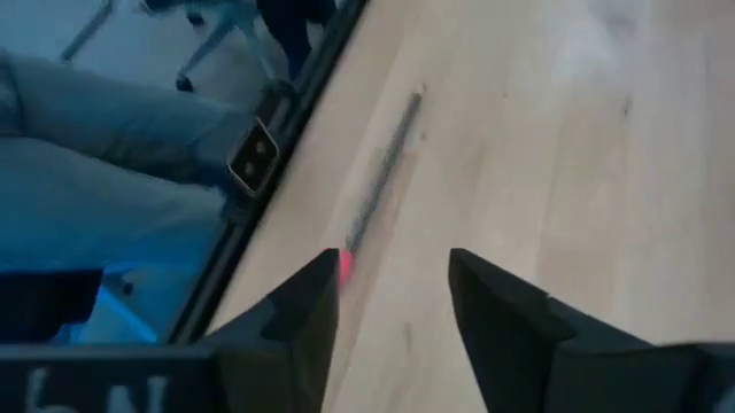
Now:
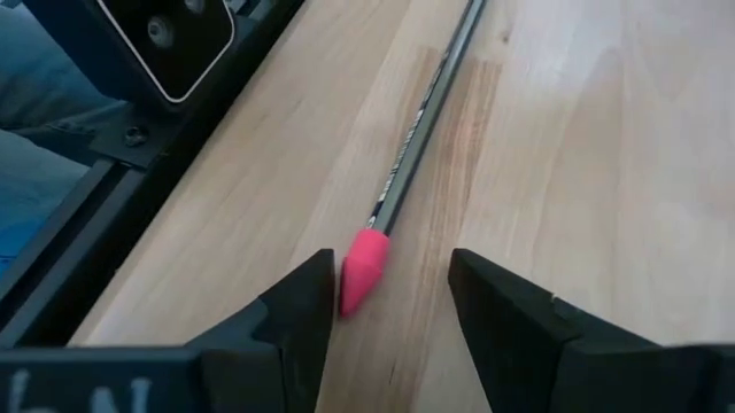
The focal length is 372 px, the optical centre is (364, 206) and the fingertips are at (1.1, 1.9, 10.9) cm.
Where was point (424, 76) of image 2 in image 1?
[376, 165]
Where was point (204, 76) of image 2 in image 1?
[267, 179]
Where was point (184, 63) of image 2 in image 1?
[258, 176]
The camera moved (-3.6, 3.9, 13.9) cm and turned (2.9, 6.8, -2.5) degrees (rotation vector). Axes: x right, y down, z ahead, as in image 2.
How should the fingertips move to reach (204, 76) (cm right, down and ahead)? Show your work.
In image 1: (267, 179)
Lens distortion: small
Without the rotation = (267, 179) rotated by (-2.9, -6.8, 2.5) degrees = (219, 192)
Disparity in y = 192 - 76 = 116 px
Pixels from centre = 192 - 206 = -14 px
Depth = (focal length * move down - pixels from centre * move ahead) / disparity = (372 * 3.9 - (-14) * 13.9) / 116 = (1450.8 - (-194.6)) / 116 = 1645.4 / 116 = 14.2 cm
Right of the camera = (x - centre x) * depth / focal length = (204 - 364) * 14.2 / 372 = -6.1 cm
Down from the camera = (y - centre y) * depth / focal length = (76 - 206) * 14.2 / 372 = -5.0 cm
Offset = (right, down, depth) - fingertips = (-6.1, -5.0, 14.2) - (1.1, 1.9, 10.9) = (-7.2, -6.9, 3.3) cm
Is that point where the fingertips would close? no
